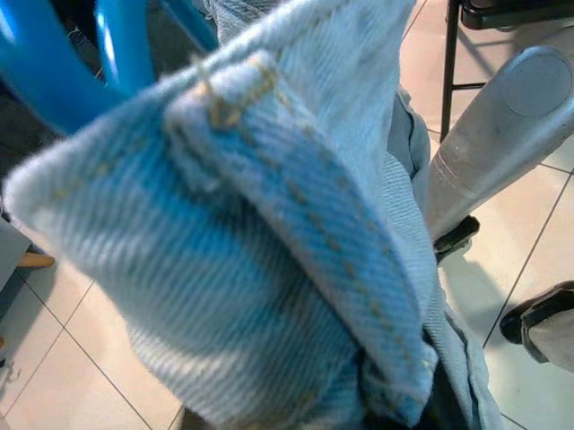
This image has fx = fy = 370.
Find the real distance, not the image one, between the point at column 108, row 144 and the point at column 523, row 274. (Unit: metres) 0.903
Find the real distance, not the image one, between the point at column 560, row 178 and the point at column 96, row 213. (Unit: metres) 0.993
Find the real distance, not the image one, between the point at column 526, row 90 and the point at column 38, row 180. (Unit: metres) 0.412
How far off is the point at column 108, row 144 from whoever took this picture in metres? 0.061
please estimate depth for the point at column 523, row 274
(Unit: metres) 0.779
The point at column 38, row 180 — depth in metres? 0.061
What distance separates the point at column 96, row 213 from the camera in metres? 0.063
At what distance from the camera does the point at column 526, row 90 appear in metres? 0.351
